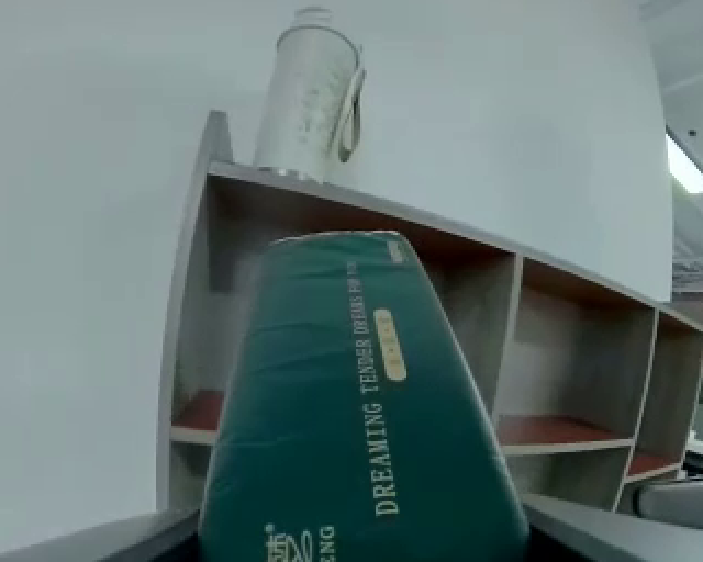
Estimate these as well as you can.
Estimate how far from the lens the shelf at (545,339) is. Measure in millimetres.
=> ~490 millimetres.
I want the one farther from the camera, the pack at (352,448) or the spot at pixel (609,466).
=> The spot at pixel (609,466).
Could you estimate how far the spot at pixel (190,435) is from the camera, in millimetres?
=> ~226 millimetres.
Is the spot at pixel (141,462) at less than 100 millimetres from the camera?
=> No.
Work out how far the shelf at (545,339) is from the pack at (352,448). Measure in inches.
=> ~20.3 inches.
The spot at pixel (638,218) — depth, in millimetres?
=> ~608 millimetres.
